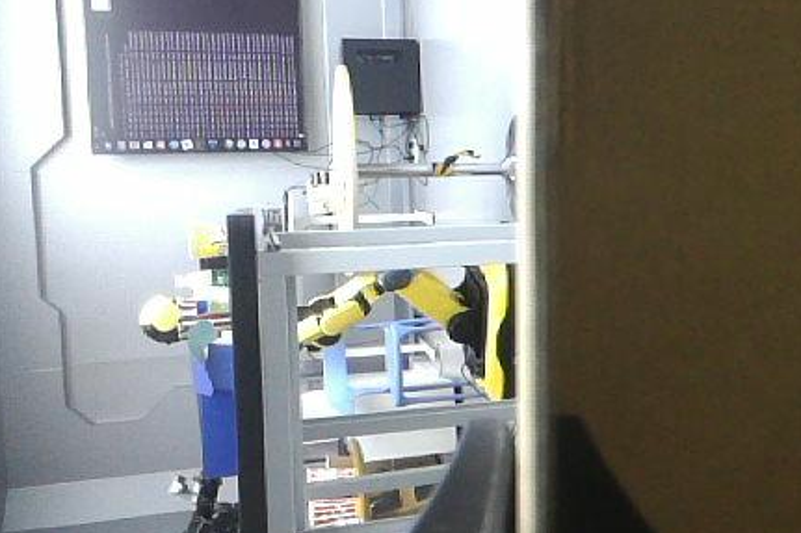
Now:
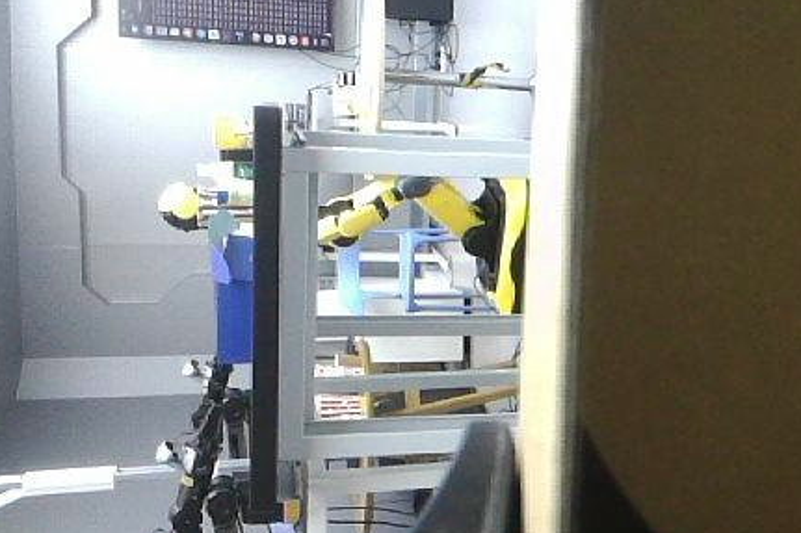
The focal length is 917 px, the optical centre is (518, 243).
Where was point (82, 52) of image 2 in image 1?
[56, 173]
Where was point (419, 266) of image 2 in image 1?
[406, 357]
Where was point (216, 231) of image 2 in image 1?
[197, 341]
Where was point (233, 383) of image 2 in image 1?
[222, 497]
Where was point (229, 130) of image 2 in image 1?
[206, 239]
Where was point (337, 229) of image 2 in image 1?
[319, 328]
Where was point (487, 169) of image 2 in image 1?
[467, 257]
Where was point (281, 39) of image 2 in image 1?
[254, 144]
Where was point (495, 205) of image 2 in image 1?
[477, 291]
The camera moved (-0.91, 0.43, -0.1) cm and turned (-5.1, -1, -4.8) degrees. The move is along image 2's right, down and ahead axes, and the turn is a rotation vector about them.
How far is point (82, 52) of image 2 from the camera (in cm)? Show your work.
In image 1: (56, 173)
Lens distortion: small
Without the rotation = (56, 173) rotated by (5.1, 1, 4.8) degrees = (81, 53)
Shift in x = 81 - 82 = -1 px, too small to triangulate
Depth ~ 473.1 cm
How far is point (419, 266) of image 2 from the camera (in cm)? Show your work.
In image 1: (406, 357)
Lens distortion: small
Without the rotation = (406, 357) rotated by (5.1, 1, 4.8) degrees = (417, 266)
Shift in x = 417 - 419 = -2 px, too small to triangulate
Depth ~ 428.4 cm
